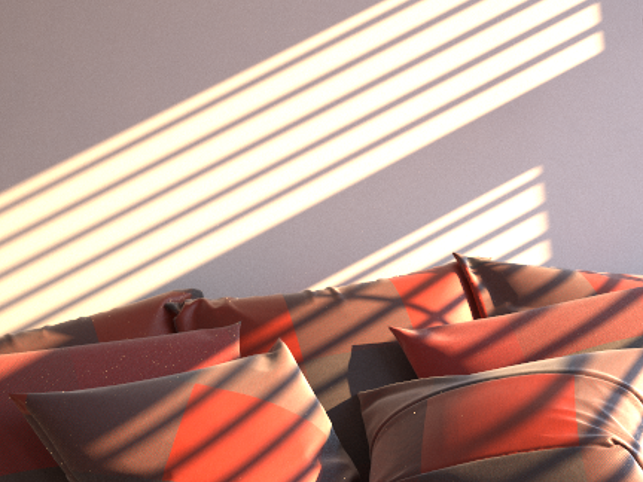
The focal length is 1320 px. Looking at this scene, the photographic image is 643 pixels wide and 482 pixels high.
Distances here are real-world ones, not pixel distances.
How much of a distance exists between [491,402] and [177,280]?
3.47 ft

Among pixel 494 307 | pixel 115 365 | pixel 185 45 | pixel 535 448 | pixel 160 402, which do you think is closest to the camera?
pixel 535 448

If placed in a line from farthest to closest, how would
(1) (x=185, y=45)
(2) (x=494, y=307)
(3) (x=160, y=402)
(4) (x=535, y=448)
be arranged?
(1) (x=185, y=45)
(2) (x=494, y=307)
(3) (x=160, y=402)
(4) (x=535, y=448)

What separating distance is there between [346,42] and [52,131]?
2.38 ft

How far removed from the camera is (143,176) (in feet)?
10.3

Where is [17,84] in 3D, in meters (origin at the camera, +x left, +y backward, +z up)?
(0.70, -3.10, 0.36)

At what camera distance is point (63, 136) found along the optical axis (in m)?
3.11

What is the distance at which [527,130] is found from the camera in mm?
3269

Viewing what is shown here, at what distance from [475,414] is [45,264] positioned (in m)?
1.24

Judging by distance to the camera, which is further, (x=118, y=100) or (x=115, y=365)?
(x=118, y=100)

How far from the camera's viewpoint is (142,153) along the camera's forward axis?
124 inches

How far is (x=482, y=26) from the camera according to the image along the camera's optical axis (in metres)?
3.26

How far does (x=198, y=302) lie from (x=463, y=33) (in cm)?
95

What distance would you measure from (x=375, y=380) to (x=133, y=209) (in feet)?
2.51

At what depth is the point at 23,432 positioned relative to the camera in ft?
8.05

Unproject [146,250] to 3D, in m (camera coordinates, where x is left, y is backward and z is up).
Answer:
(0.41, -3.13, -0.02)

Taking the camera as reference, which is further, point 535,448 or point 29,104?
point 29,104

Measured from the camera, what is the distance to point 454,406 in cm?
236

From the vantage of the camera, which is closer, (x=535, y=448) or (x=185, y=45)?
(x=535, y=448)

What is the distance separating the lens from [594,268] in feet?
10.8

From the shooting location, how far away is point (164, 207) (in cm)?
314

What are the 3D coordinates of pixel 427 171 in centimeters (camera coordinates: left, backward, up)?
(-26, -323, 17)

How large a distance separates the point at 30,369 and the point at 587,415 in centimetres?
107
